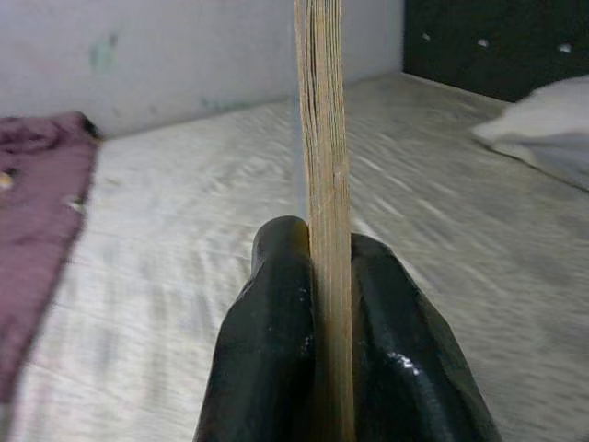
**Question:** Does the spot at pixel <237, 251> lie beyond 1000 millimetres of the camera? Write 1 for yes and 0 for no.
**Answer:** 0

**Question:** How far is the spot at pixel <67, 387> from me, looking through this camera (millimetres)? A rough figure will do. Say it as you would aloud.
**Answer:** Five hundred eleven millimetres.

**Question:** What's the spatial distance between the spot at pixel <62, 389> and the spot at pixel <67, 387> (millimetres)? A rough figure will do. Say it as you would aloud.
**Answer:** Seven millimetres.

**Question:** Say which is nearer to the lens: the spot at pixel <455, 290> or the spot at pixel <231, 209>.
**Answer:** The spot at pixel <455, 290>.

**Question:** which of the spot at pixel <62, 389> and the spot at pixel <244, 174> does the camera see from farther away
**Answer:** The spot at pixel <244, 174>.

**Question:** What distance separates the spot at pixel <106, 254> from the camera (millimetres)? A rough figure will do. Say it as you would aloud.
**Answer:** Seven hundred fifty-five millimetres.

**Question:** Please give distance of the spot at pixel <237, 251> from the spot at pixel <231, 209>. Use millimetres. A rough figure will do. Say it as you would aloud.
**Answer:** One hundred fifty-seven millimetres.

